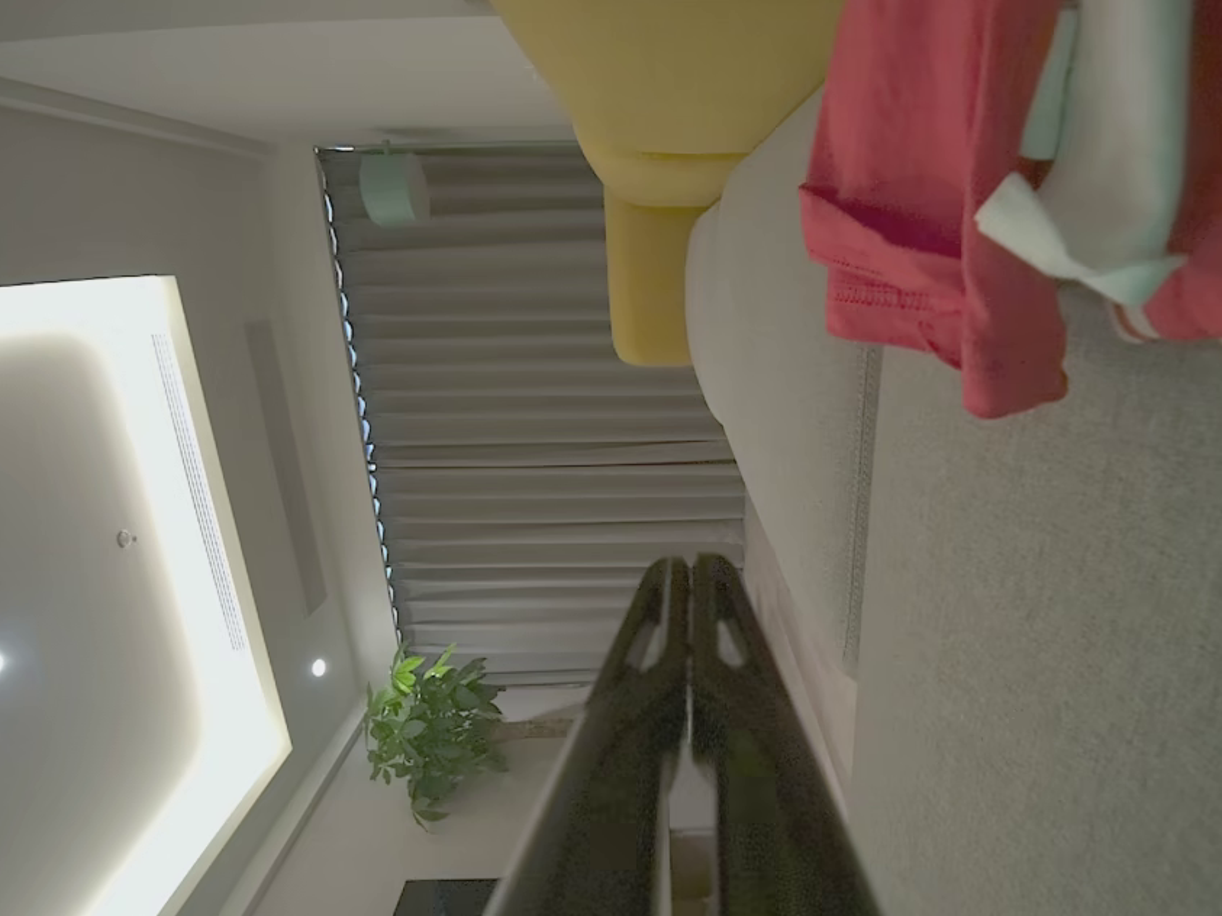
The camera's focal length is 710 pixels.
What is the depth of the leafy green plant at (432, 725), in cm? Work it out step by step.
True size ≈ 70.5 cm
Edges: (428, 669), (441, 818)
Size in the image = √((441 - 428)² + (818 - 669)²) = 150 px
Distance from the camera = focal length × true size / size in the image = 710 × 70.5 / 150 = 333.7 cm
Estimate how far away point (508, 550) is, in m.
4.003
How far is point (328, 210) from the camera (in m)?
3.375
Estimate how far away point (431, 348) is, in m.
3.611
